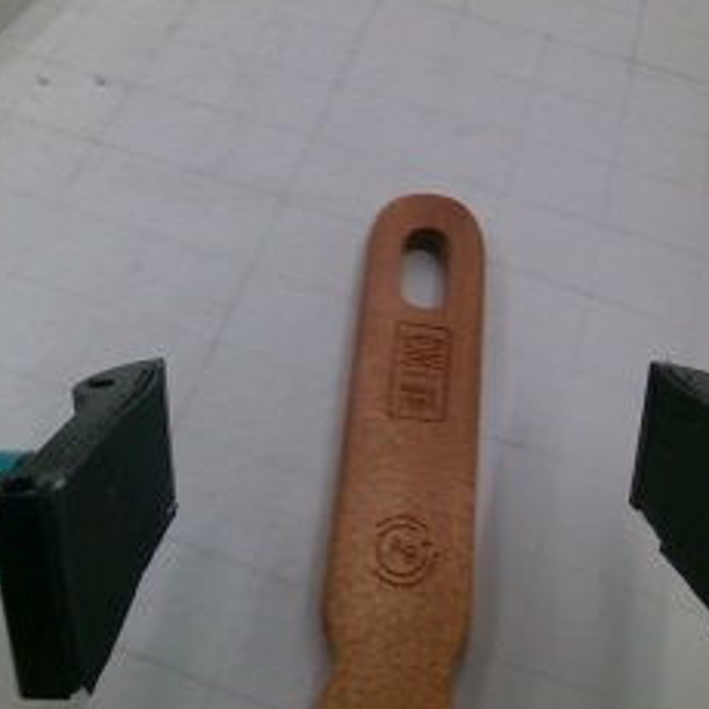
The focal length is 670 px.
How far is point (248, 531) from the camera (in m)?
0.119
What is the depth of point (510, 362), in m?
0.138
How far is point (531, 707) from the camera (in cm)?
10.9
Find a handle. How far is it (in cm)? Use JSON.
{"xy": [399, 565], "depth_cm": 11.1}
